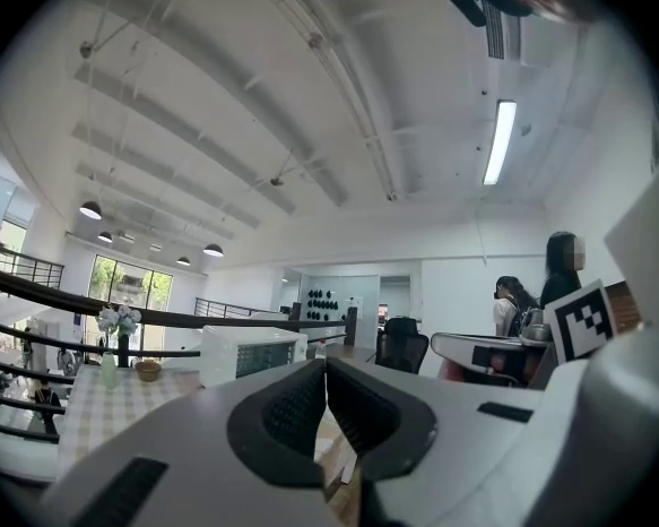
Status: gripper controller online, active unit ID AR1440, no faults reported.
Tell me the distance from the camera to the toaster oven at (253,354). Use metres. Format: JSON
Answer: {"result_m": 0.77}
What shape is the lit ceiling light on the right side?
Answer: It is a long, narrow rectangle.
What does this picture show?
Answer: It shows a wide view of a bright, white-walled room with a gripper in front, a table with flowers on the left and two people on the right.
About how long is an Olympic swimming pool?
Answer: 50 metres
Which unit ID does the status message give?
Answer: The active unit ID is AR1440.
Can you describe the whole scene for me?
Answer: A gripper with dark jaws is held out in a bright indoor space with a high white ceiling and dark railings. On the left there is a checkered cloth with flowers in a vase, a small basket and a white box-shaped appliance nearby. Two people with dark hair are on the right, near a card with a black and white square pattern.
